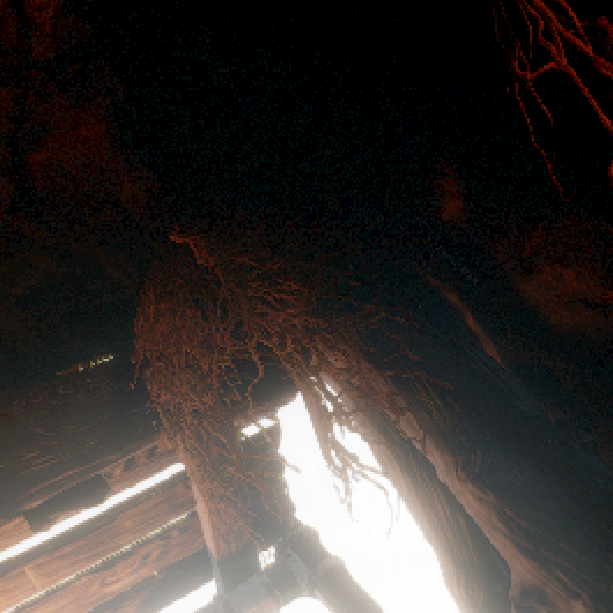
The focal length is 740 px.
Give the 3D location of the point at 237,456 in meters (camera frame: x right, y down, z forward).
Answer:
(-0.22, 0.50, 2.40)

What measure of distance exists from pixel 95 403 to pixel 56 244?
600 millimetres

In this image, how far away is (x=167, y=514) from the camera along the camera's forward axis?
416 cm

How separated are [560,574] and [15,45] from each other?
7.01ft

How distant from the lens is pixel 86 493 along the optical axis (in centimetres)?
301

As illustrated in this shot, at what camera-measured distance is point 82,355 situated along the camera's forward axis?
9.50 feet

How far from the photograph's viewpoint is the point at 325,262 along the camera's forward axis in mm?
1929

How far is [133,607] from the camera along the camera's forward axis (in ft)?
14.6

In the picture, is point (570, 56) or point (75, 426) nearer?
point (570, 56)

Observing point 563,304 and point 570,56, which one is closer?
point 570,56

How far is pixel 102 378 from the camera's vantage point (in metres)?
2.84

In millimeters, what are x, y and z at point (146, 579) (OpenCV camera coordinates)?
(-975, 1706, 4505)

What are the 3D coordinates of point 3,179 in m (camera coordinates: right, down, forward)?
(-0.92, -0.37, 2.36)

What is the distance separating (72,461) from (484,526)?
1526 millimetres

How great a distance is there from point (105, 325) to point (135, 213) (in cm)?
50

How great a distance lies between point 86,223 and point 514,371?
1558 millimetres

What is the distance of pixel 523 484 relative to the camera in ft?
6.82

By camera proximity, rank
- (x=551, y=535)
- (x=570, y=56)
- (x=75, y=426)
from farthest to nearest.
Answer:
(x=75, y=426) → (x=551, y=535) → (x=570, y=56)

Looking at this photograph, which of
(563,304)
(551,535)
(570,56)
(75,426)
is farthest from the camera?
(75,426)

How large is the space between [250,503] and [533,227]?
3.05 meters

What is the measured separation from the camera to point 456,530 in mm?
2915

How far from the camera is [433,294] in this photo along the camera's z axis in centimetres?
314
